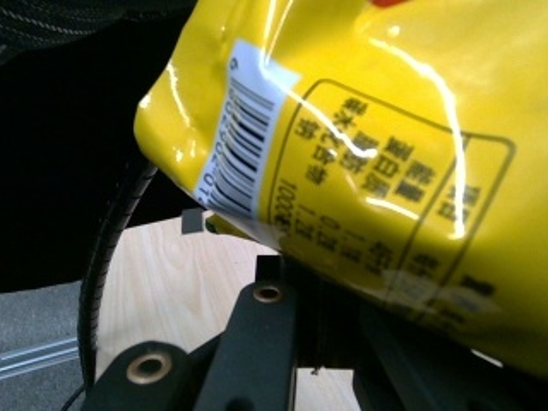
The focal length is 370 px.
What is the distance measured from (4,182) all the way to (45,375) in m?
0.54

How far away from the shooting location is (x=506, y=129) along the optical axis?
4.8 centimetres

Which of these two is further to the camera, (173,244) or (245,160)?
(173,244)

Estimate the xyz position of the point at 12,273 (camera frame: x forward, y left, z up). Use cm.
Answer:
(96.6, 68.6, -17.7)

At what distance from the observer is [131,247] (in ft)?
1.15

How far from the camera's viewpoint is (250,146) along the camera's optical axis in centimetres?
6.3

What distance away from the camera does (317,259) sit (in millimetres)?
63

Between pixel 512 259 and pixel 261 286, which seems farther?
pixel 261 286

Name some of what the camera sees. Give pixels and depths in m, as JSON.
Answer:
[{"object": "bag", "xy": [423, 172], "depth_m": 0.050}]

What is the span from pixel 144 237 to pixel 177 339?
14.3 cm

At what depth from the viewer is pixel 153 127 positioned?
7.8 cm

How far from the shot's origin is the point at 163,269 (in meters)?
0.32

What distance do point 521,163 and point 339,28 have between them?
33mm

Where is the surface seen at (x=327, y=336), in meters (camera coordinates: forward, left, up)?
(0.081, -0.012, -0.029)

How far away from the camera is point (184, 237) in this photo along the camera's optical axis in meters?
0.36

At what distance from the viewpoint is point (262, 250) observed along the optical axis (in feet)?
1.09

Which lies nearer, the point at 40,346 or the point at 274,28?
the point at 274,28

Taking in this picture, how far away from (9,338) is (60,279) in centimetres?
27.7
